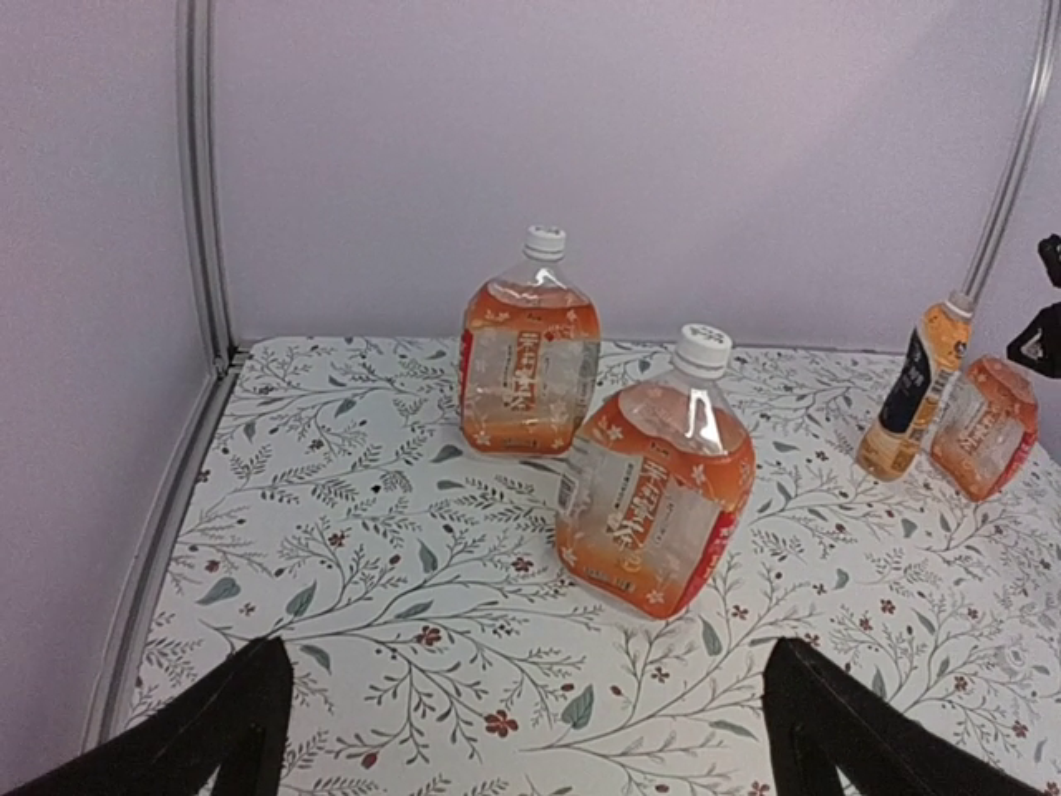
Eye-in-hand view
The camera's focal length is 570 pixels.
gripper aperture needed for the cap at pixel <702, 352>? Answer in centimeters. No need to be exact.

About 3 centimeters.

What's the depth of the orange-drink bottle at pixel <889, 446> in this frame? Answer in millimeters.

Depth: 500 millimeters.

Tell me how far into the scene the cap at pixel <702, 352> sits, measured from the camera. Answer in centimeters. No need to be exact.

Estimated at 28 centimeters.

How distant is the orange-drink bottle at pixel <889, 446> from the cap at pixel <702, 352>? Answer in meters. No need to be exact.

Close to 0.37 meters.

